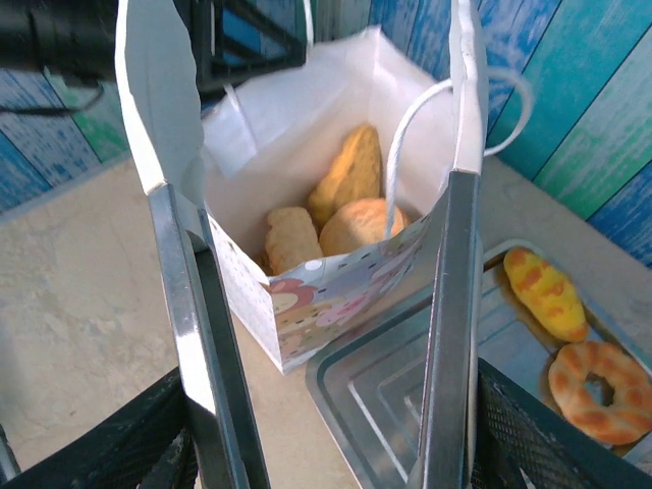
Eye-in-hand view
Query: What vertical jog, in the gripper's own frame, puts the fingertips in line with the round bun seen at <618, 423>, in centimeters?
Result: Down by 27.4 cm.
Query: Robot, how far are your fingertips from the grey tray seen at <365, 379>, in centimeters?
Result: 36.8 cm.
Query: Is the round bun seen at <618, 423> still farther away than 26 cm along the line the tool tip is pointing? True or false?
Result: False.
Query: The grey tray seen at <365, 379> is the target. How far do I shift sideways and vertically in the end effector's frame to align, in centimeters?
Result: Right by 3.8 cm, down by 26.6 cm.
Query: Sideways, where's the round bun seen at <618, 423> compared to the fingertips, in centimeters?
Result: Right by 29.2 cm.
